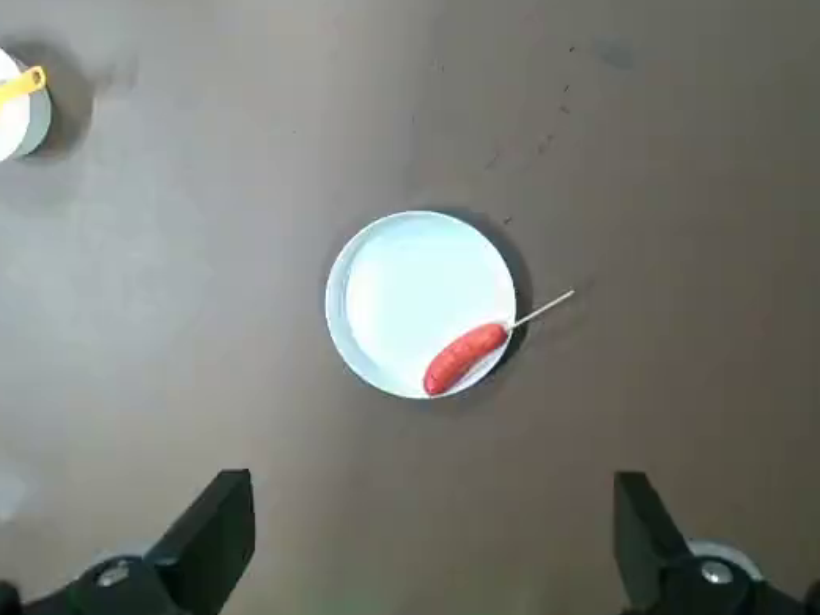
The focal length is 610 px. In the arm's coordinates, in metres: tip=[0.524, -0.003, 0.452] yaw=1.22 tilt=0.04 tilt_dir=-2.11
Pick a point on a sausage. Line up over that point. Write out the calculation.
Sausage: pixel (480, 340)
Where the gripper would land: (480, 271)
Error right in the image ≈ 0.000 m
Error up in the image ≈ -0.063 m
Image right, in the arm's axes = (cos(yaw), sin(yaw)) = (cos(1.22), sin(1.22)) = (0.344, 0.939)
Image up, in the arm's axes = (-sin(yaw), cos(yaw)) = (-0.939, 0.344)
Move = error right × image right + error up × image up = 0.000 × (0.344, 0.939) + (-0.063) × (-0.939, 0.344) = (0.059, -0.022) m
Goal = tip + move = (0.524, -0.003) + (0.059, -0.022) = (0.583, -0.025) m
Distance to move = √(0.059² + (-0.022)²) = 0.063 m
Lined up before the move (within 0.02 m)? 0.063 ≥ 0.02, so no
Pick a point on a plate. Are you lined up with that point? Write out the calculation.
Plate: pixel (417, 277)
Where the gripper would land: (480, 271)
Error right in the image ≈ -0.062 m
Error up in the image ≈ -0.007 m
Image right, in the arm's axes = (cos(yaw), sin(yaw)) = (cos(1.22), sin(1.22)) = (0.344, 0.939)
Image up, in the arm's axes = (-sin(yaw), cos(yaw)) = (-0.939, 0.344)
Move = error right × image right + error up × image up = -0.062 × (0.344, 0.939) + (-0.007) × (-0.939, 0.344) = (-0.015, -0.061) m
Goal = tip + move = (0.524, -0.003) + (-0.015, -0.061) = (0.509, -0.064) m
Distance to move = √((-0.015)² + (-0.061)²) = 0.063 m
Lined up (within 0.02 m)? 0.063 ≥ 0.02, so no
